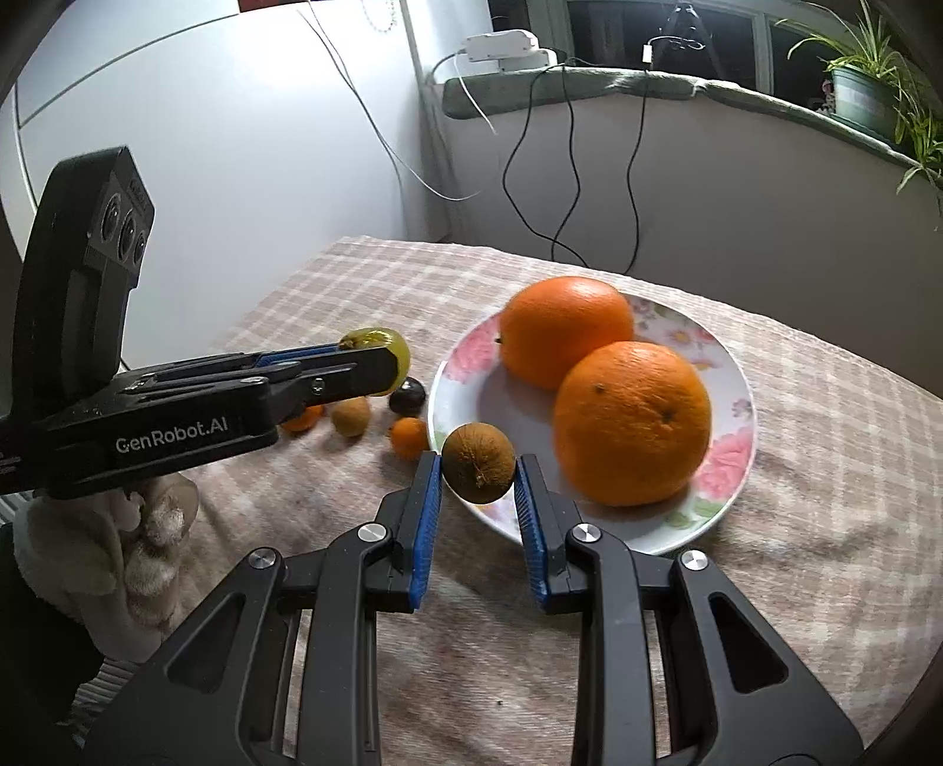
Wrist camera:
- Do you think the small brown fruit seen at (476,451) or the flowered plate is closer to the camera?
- the small brown fruit
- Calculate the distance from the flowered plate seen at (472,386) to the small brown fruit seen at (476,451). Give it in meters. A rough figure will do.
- 0.10 m
